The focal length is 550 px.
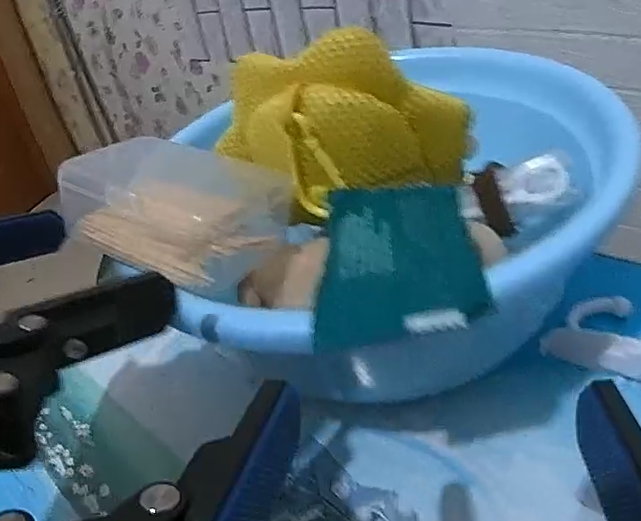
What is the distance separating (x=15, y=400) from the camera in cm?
9.1

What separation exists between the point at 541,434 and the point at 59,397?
273mm

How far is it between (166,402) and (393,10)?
68.6cm

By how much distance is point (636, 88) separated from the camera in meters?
0.60

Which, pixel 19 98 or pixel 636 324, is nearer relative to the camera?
pixel 636 324

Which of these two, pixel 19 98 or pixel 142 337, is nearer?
pixel 142 337

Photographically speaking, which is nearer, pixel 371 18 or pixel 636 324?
pixel 636 324

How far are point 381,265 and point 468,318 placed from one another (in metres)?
0.03

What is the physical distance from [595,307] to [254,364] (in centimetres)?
16.6

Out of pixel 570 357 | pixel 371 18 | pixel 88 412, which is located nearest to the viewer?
pixel 570 357

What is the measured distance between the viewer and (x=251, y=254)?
214 mm

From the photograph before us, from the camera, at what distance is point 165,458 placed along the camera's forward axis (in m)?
0.25

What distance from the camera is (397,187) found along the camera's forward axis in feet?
0.71

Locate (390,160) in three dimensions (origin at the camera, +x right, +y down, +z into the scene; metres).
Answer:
(0.027, -0.039, 0.211)

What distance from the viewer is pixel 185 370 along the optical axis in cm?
29.9

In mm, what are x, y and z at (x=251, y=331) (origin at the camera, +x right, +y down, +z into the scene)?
(-21, 21, 166)

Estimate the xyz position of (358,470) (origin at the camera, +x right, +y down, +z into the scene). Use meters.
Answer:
(0.013, 0.089, 0.222)

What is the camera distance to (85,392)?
0.31m

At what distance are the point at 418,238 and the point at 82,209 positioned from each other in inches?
5.51

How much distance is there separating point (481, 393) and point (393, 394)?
0.04 m

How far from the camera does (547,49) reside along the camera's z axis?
2.127 feet

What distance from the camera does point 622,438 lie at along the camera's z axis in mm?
83

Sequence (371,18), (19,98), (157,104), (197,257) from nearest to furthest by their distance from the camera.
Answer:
(197,257) < (371,18) < (157,104) < (19,98)
